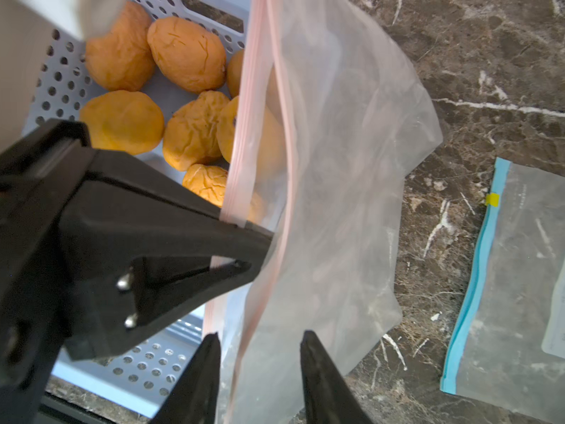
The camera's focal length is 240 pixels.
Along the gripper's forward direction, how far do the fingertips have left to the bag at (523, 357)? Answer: 12.0 cm.
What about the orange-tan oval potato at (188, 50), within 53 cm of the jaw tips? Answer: Yep.
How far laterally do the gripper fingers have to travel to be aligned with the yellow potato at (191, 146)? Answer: 7.0 cm to the left.
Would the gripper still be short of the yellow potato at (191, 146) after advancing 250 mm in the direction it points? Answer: Nope.
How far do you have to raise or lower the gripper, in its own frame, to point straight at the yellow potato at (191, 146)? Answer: 3.6 cm up.
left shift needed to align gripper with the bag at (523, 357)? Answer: Nope.
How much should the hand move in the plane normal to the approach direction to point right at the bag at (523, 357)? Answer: 31.3 cm to the right / 18.3 cm down.
